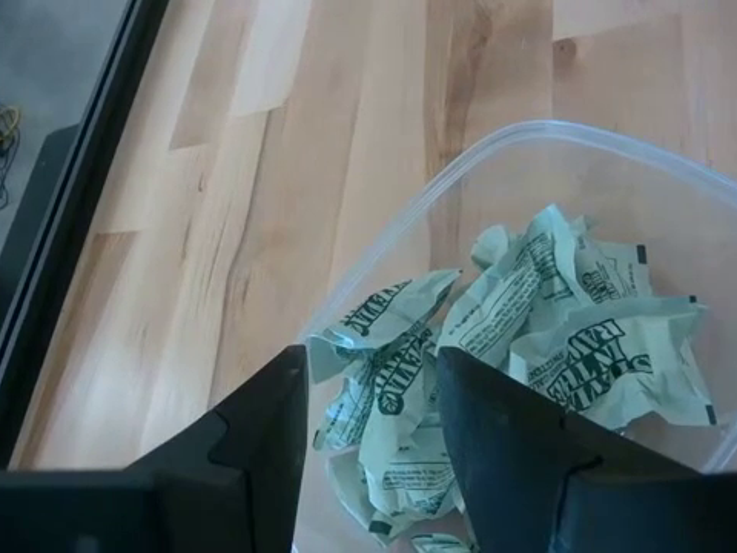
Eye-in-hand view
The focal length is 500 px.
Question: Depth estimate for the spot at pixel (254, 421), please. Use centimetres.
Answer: 6.9 centimetres

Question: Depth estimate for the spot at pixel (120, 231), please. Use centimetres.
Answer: 28.8 centimetres

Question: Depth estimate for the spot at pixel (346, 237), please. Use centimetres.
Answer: 21.9 centimetres

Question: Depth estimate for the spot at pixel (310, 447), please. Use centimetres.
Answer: 18.5 centimetres

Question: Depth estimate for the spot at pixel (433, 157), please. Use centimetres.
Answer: 21.5 centimetres

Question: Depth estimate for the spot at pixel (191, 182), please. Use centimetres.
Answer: 27.6 centimetres

